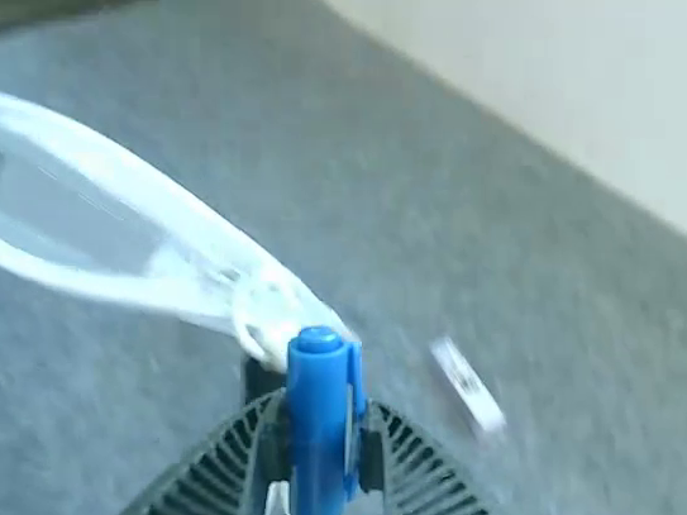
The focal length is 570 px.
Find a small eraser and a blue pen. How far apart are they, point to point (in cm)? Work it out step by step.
Small eraser: pixel (483, 409), depth ~ 32.3 cm
Blue pen: pixel (325, 401), depth ~ 11.8 cm
Difference across the image ~ 8.8 cm
Depth difference = 32.3 - 11.8 = 20.5 cm
Total distance = sqrt(difference across the image**2 + depth difference**2) = sqrt(8.8**2 + 20.5**2) = 22.3 cm
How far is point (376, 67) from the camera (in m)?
0.572
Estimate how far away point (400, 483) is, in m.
0.099
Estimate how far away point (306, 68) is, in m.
0.556
